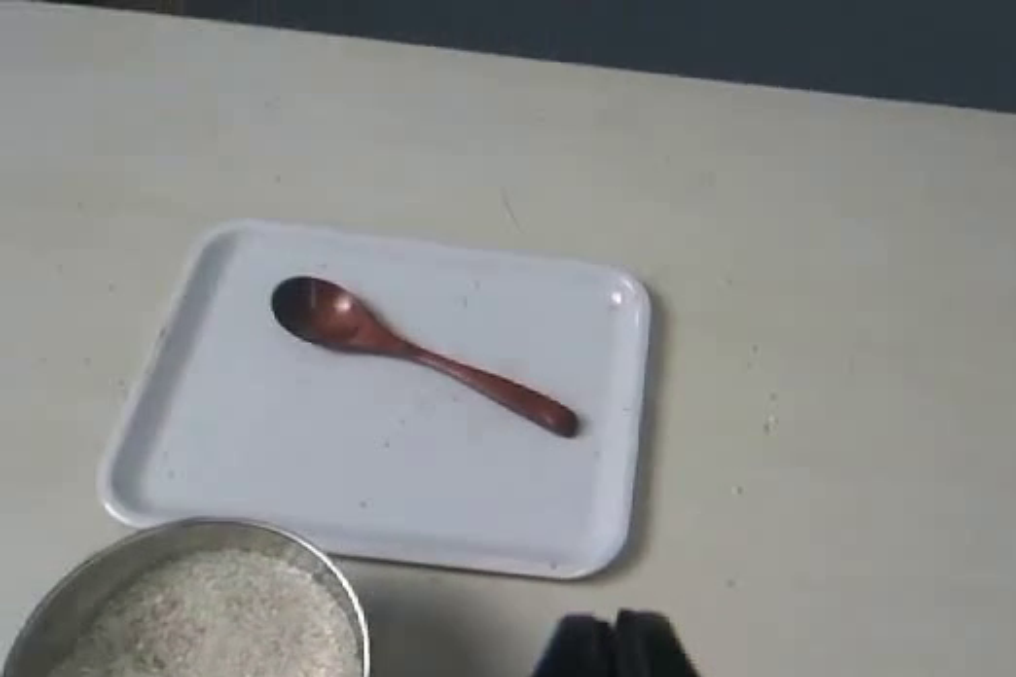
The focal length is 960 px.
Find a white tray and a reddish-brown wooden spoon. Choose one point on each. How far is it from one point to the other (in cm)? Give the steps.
White tray: at (217, 469), depth ≈ 48.1 cm
Reddish-brown wooden spoon: at (419, 358), depth ≈ 51.7 cm
Gap in the image plane ≈ 10.9 cm
Depth gap = 51.7 - 48.1 = 3.6 cm
Straight-line distance = sqrt(gap in the image plane^2 + depth gap^2) = sqrt(10.9^2 + 3.6^2) = 11.5 cm
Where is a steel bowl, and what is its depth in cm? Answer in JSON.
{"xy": [32, 625], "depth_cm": 37.4}
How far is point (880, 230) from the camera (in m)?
0.602
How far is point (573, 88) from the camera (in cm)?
64.4
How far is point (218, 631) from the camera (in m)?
0.403
